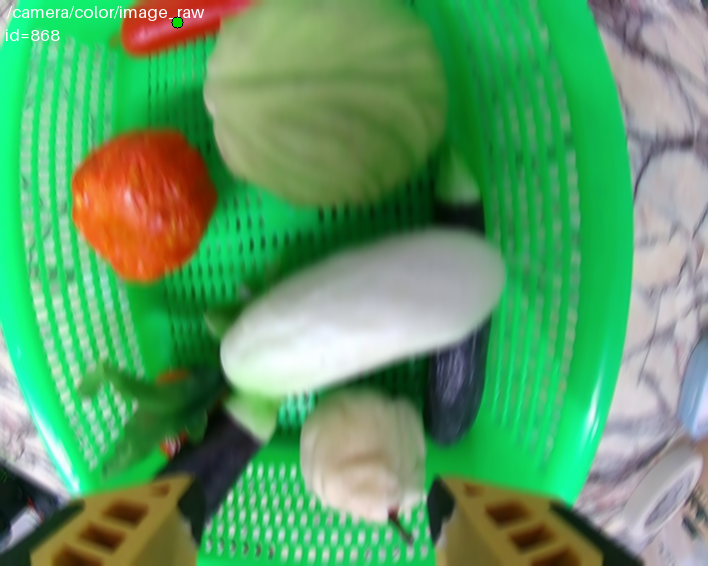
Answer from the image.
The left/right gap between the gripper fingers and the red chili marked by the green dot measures 78 mm to the left.
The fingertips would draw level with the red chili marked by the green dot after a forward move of 138 mm.
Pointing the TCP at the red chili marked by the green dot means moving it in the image up.
